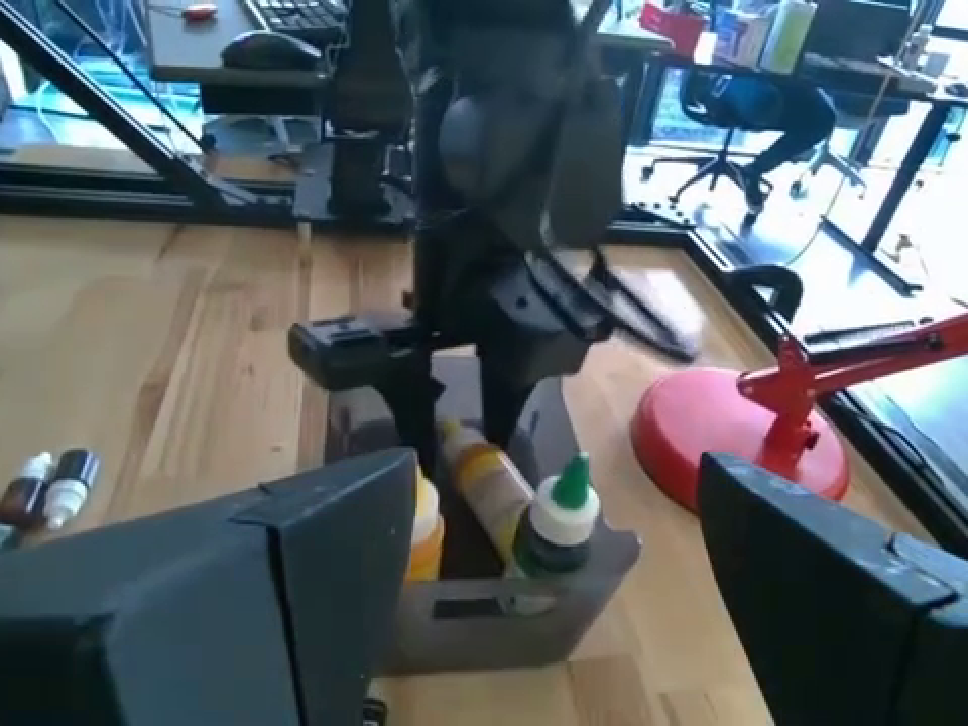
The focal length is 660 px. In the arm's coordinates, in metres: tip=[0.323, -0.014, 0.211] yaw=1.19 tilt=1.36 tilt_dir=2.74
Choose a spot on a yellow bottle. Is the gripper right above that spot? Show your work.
Yellow bottle: at (489, 482)
Spot straight below the gripper: below the picture
Gap right in the picture: about -0.001 m
Gap up in the picture: about 0.151 m
Picture right, in the arm's axes = (cos(yaw), sin(yaw)) = (cos(1.19), sin(1.19)) = (0.372, 0.928)
Picture up, in the arm's axes = (-sin(yaw), cos(yaw)) = (-0.928, 0.372)
Move = gap right * picture right + gap up * picture up = -0.001 * (0.372, 0.928) + 0.151 * (-0.928, 0.372) = (-0.141, 0.055) m
Goal = tip + move = (0.323, -0.014) + (-0.141, 0.055) = (0.182, 0.041) m
Length of the move = sqrt((-0.141)^2 + 0.055^2) = 0.151 m
Lined up (within 0.02 m)? 0.151 >= 0.02, so no
